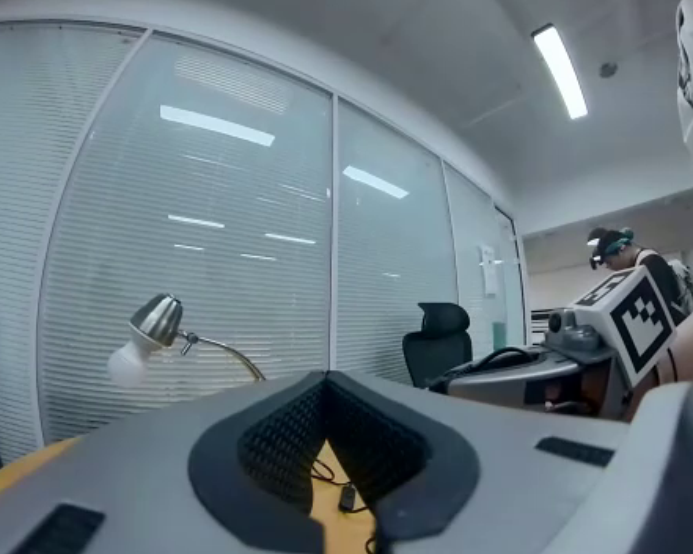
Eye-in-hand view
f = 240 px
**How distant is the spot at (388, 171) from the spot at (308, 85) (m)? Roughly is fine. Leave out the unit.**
0.7

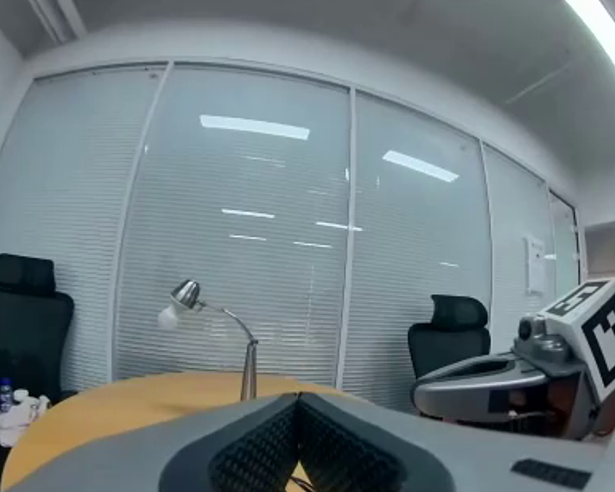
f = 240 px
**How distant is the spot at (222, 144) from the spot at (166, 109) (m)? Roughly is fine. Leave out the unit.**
0.4

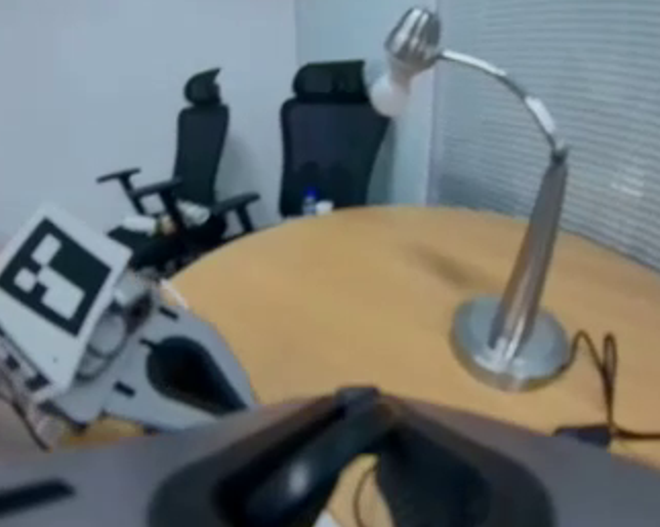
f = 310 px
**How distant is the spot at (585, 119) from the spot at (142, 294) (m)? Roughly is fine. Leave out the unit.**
0.9

